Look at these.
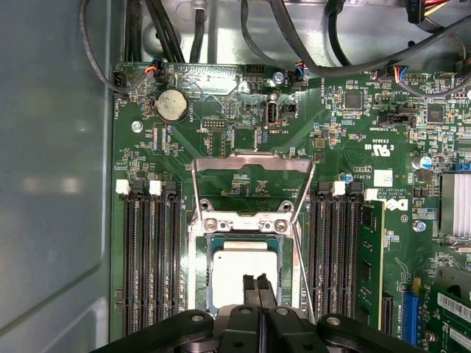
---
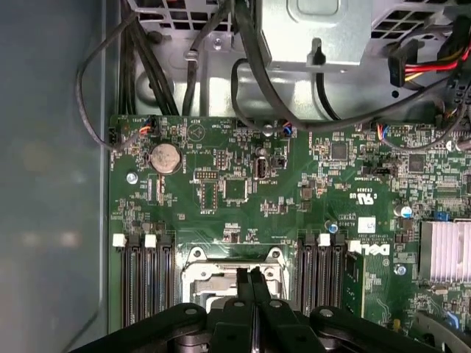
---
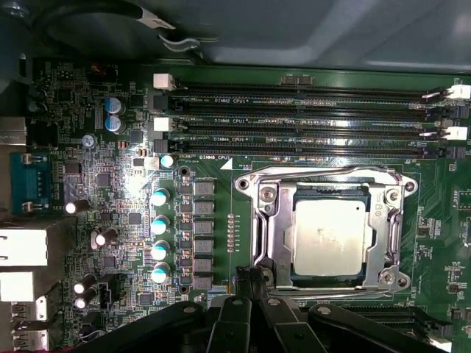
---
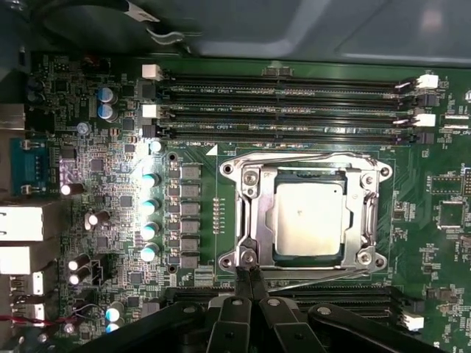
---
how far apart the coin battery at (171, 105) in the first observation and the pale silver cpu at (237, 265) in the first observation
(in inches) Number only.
4.5
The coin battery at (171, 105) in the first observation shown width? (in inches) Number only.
0.9
